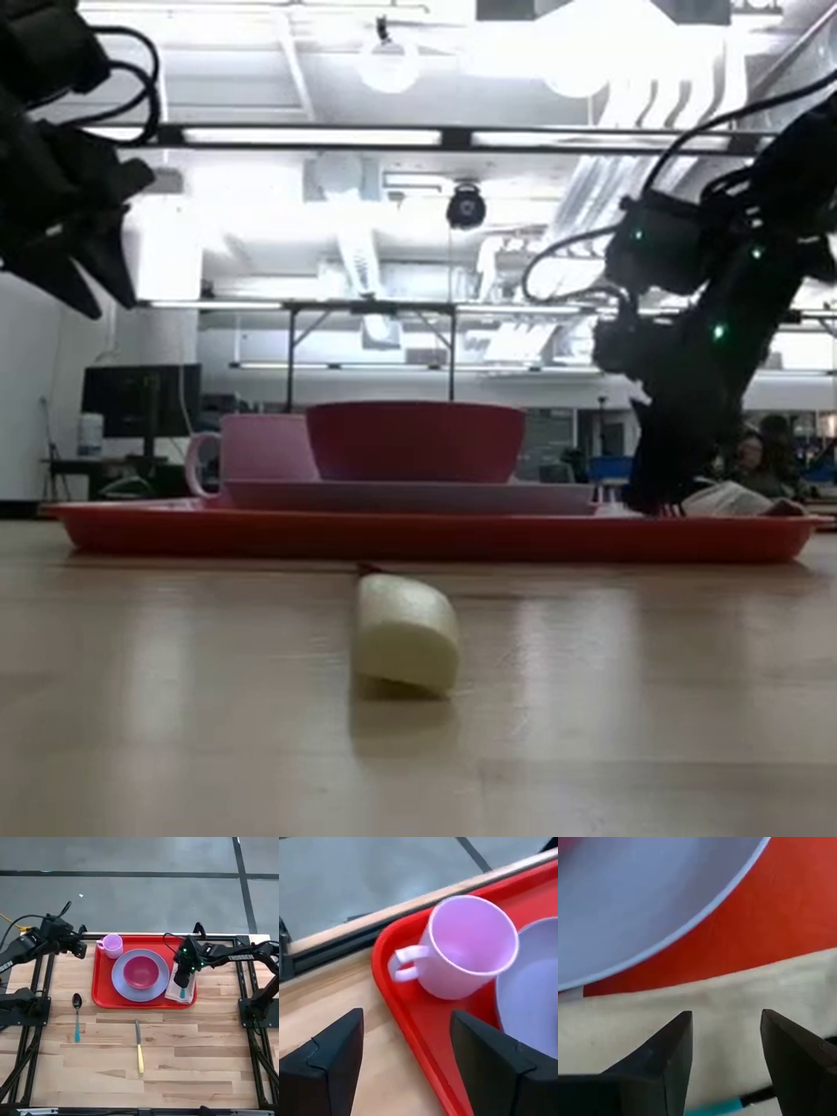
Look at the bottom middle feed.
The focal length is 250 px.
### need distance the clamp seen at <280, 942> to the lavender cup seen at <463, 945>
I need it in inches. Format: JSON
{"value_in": 8.3}

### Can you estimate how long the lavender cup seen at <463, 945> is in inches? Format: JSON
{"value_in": 4.5}

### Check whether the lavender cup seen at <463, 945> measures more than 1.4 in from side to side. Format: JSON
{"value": true}

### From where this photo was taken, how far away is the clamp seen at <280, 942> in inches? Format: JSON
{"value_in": 10.7}

